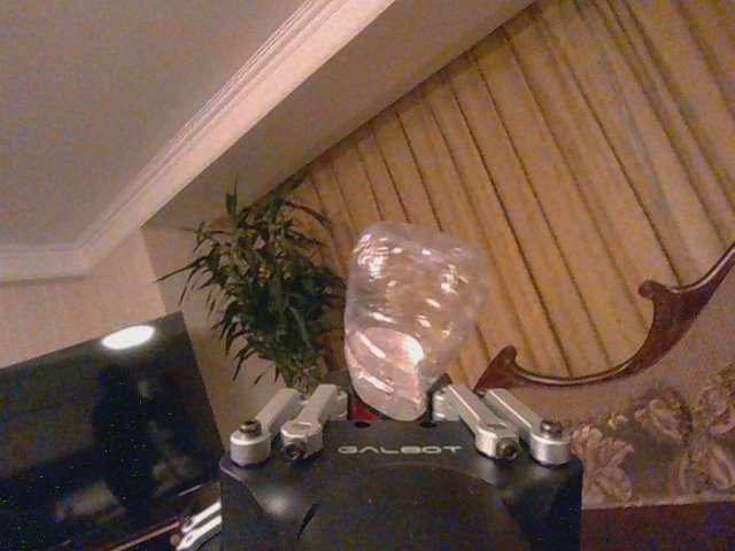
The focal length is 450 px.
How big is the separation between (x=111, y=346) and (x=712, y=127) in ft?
9.589

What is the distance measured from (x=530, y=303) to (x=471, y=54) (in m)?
1.327

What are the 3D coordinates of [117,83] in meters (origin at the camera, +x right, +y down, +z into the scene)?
(-1.053, -0.845, 1.914)

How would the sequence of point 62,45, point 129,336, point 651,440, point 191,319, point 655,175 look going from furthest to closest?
point 191,319 → point 129,336 → point 655,175 → point 62,45 → point 651,440

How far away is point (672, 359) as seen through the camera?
4.822 ft

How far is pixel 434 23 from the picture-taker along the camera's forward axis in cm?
192.0

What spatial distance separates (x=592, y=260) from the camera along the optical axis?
208.4 centimetres

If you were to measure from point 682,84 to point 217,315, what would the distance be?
9.037 ft

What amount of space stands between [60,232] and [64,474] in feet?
5.287

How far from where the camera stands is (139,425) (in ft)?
7.435

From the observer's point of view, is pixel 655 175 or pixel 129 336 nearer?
pixel 655 175

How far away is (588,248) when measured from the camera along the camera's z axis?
82.18 inches

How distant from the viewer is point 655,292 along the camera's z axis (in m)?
1.515

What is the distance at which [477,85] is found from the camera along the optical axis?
2.313m

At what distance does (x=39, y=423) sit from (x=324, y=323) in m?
1.420

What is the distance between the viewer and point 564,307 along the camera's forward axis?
7.131 ft

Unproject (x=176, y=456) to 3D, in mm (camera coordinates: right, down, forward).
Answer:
(-960, 917, 2301)

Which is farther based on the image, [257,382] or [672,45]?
[257,382]

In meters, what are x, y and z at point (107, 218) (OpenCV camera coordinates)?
(-1.690, -0.401, 2.955)

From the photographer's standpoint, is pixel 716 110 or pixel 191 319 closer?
pixel 716 110

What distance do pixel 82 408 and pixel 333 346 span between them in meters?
1.409

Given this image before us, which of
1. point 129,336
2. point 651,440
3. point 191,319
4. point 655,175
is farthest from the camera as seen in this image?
point 191,319

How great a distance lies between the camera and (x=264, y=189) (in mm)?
3047
